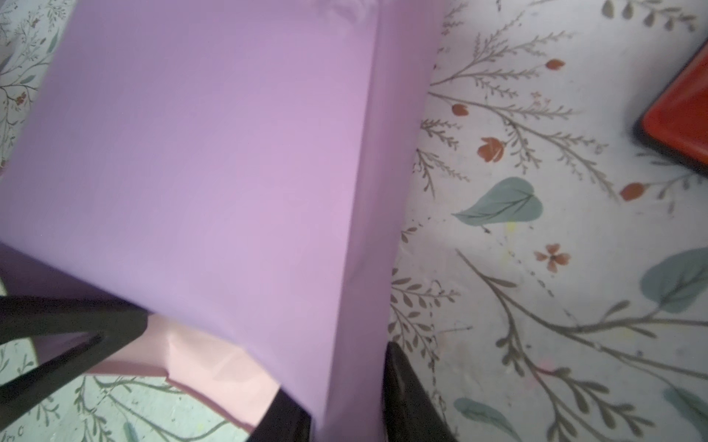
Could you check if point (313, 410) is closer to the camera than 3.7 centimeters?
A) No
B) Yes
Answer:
A)
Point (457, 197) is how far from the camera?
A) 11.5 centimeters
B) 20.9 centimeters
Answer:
A)
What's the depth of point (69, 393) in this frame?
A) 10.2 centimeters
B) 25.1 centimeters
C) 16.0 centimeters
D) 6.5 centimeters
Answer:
C)
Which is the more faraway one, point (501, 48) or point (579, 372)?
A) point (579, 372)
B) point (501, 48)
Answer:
B)
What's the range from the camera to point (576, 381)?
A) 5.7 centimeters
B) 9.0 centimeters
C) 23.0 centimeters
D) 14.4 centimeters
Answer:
B)
